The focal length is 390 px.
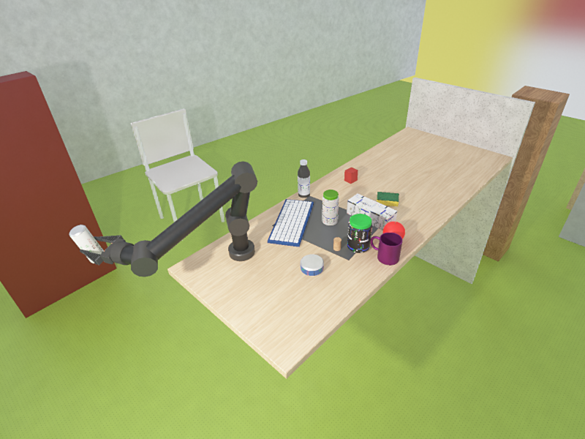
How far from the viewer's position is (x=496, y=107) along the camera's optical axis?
1958 mm

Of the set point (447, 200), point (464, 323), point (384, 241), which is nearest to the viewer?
point (384, 241)

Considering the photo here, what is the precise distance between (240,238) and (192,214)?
0.250 meters

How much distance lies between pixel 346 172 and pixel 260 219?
19.28 inches

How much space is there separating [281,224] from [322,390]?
0.982 m

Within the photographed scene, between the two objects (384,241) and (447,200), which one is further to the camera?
(447,200)

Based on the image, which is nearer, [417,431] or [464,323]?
[417,431]

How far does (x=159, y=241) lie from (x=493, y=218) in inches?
74.91

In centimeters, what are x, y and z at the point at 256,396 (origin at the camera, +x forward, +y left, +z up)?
(199.5, 18.7, -91.4)

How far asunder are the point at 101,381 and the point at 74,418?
20.4 cm

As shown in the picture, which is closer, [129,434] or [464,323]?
[129,434]

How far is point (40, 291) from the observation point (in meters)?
2.461

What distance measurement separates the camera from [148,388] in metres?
2.051

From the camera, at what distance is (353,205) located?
1619 mm

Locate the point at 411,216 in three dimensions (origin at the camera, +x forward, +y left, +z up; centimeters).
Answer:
(163.3, -50.1, 1.1)

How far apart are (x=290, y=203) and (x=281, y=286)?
486 millimetres

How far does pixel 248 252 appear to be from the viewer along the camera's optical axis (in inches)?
56.53

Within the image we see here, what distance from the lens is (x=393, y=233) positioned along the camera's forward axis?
1.409 meters

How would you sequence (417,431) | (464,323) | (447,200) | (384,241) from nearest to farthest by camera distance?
(384,241)
(447,200)
(417,431)
(464,323)

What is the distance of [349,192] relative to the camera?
1799 mm

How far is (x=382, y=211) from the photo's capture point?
155.7 centimetres

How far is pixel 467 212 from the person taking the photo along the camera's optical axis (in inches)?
92.33

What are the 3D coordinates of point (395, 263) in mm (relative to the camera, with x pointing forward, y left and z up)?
(1404, -375, -158)
